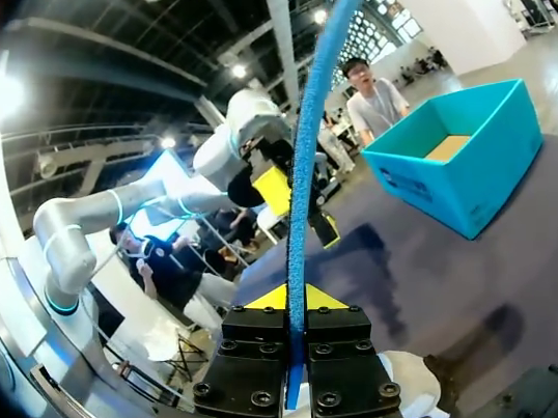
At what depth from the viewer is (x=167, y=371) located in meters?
1.944

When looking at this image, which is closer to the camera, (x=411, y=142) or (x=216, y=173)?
(x=216, y=173)

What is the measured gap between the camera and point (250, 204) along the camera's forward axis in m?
0.317

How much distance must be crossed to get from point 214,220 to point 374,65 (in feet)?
21.562

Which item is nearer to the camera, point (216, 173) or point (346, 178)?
point (216, 173)

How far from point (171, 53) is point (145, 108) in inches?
61.12

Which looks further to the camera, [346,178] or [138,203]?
[346,178]

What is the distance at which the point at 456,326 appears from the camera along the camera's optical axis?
16.2cm

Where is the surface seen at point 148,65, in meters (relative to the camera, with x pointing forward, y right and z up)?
(3.466, -3.012, 3.147)

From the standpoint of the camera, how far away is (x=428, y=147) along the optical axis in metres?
0.520

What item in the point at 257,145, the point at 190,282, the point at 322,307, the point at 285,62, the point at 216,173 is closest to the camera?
the point at 322,307

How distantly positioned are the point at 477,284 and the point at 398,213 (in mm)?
285

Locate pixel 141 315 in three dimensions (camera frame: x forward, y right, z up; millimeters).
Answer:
(2237, -1863, -1413)

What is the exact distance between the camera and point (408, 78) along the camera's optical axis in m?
4.983

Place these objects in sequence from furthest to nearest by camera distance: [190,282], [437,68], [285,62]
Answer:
[285,62], [437,68], [190,282]

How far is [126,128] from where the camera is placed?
431.3 cm

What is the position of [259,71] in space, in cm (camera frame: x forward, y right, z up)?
(608.3, -71.4, 446.9)

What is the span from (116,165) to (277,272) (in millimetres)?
6077

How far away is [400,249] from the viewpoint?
35.4cm

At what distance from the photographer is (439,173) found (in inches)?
8.91

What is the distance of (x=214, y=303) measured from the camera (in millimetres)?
1685

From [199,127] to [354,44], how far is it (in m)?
5.973

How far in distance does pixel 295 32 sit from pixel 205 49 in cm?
296.1
